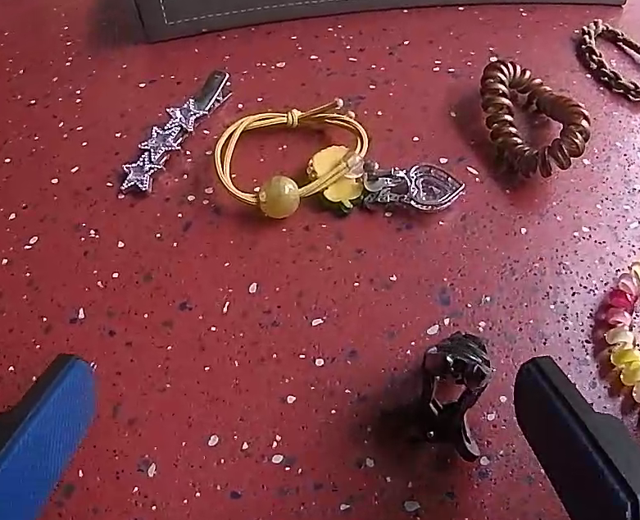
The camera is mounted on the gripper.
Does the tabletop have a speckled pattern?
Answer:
yes, it does
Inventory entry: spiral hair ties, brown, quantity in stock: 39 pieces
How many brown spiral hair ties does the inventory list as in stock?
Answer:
39 pieces
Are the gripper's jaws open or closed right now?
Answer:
open
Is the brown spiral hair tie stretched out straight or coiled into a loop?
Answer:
coiled into a loop
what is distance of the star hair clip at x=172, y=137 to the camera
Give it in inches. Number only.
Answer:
7.0
